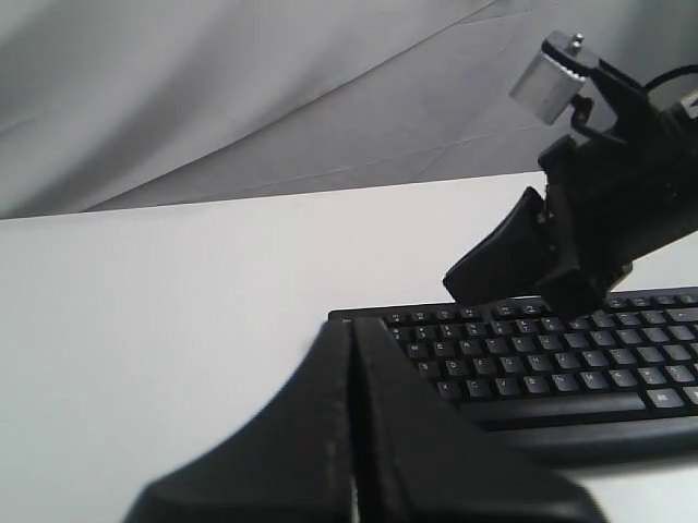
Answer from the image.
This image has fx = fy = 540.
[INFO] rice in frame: no
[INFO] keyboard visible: yes
